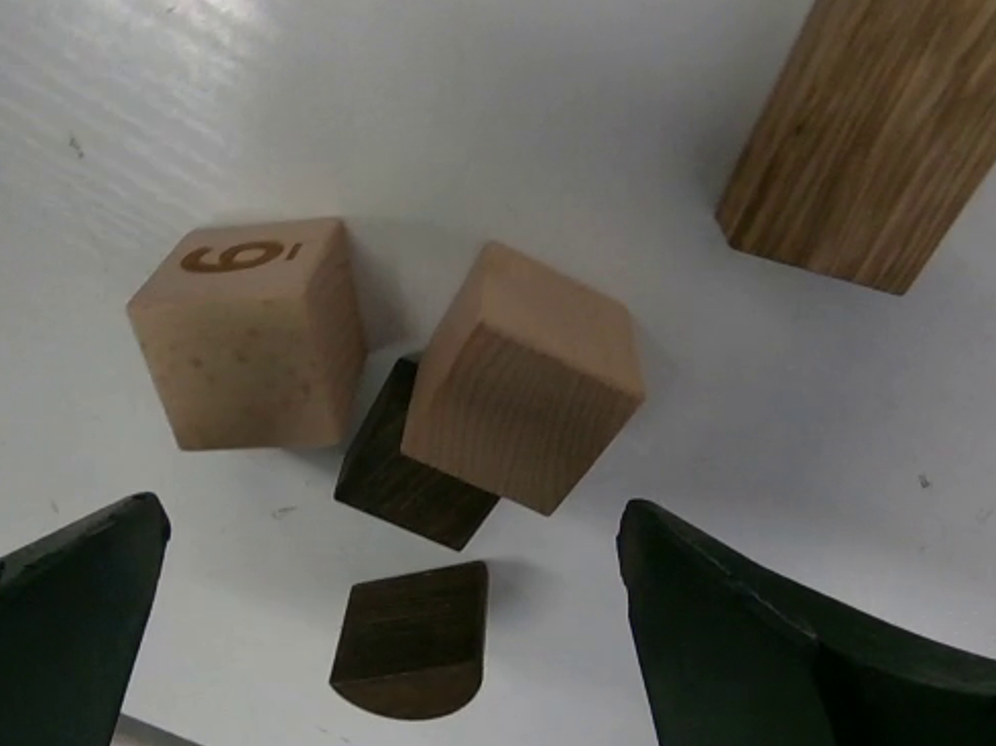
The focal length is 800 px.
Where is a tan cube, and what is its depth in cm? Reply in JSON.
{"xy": [523, 375], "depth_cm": 12.5}
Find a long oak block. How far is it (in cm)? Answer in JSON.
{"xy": [899, 88], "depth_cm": 10.8}
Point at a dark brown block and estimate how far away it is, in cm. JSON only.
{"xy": [411, 480], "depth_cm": 15.9}
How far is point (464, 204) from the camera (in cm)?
13.9
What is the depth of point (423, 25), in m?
0.123
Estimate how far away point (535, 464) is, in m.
0.135
